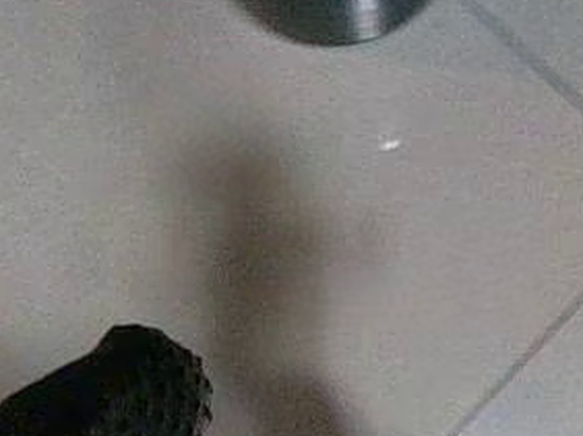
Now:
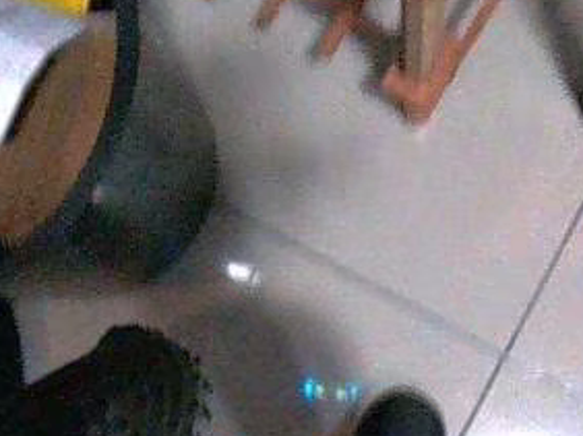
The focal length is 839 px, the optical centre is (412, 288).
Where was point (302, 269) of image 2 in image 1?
[518, 72]
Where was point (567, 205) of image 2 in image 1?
out of view
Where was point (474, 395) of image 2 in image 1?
out of view
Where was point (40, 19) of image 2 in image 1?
out of view
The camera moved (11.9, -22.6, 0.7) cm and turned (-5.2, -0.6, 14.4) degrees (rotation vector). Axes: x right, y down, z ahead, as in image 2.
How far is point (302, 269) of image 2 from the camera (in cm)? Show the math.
Match in image 1: (518, 72)
Lens distortion: small
Corrected for the turn = (518, 72) rotated by (5.2, 0.6, -14.4) degrees = (462, -32)
Parallax in y = -32 - 269 = -301 px
Pixels from centre = -32 - 288 = -320 px
Depth = (focal length * move down - pixels from centre * move ahead) / parallax = (839 * (-22.6) - (-320) * 0.7) / (-301) = (-18961.4 - (-224)) / (-301) = -18737.4 / (-301) = 62.3 cm
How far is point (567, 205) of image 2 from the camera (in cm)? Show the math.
Match in image 1: out of view, so can't triangulate
Depth ~ 62.4 cm
